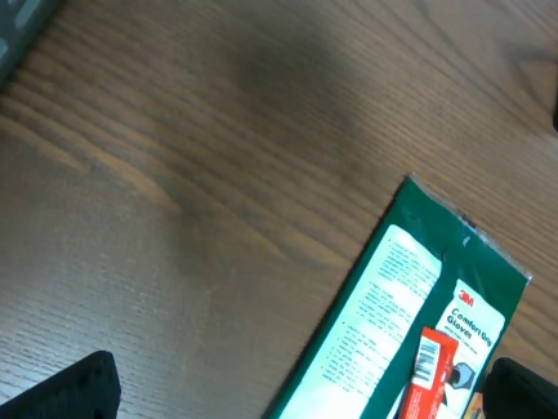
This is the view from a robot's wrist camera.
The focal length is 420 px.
Q1. After a left-right mirror of this image, would the green packet located at (434,277) sit in the right or left half?
A1. Left.

Q2. In the camera view, is neither 'the gripper is right of the orange-edged packet located at (437,346)' nor 'the orange-edged packet located at (437,346) is left of the gripper' false?
A2. No.

